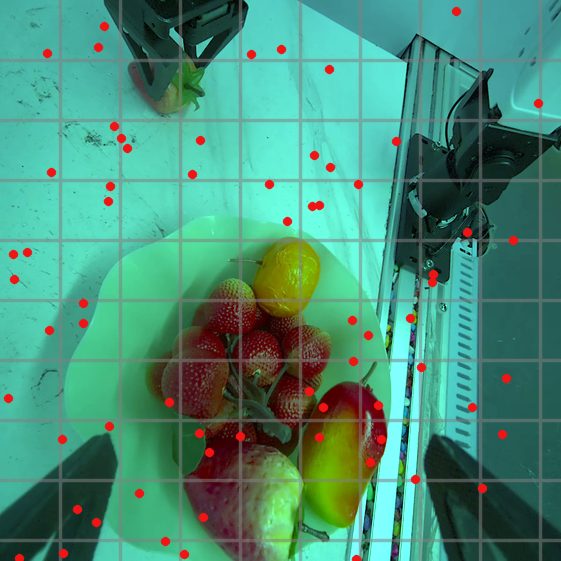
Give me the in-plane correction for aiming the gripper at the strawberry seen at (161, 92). Left: 0.099 m; up: 0.099 m
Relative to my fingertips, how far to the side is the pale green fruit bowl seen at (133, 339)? Left: 0.100 m
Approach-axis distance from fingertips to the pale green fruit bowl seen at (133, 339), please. ~0.126 m
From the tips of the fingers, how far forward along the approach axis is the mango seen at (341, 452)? ~0.069 m
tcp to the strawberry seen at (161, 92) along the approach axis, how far ~0.270 m
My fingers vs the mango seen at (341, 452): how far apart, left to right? Right: 0.044 m
